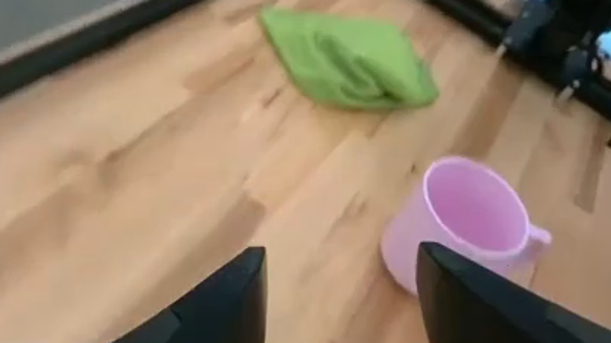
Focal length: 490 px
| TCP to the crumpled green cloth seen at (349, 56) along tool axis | 40.5 centimeters |
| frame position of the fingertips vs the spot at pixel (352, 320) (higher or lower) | Higher |
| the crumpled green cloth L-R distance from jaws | Right by 4.3 centimeters |
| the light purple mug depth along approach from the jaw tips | 26.1 centimeters |
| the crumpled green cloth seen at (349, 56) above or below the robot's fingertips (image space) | Above |
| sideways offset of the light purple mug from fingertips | Right by 13.1 centimeters |
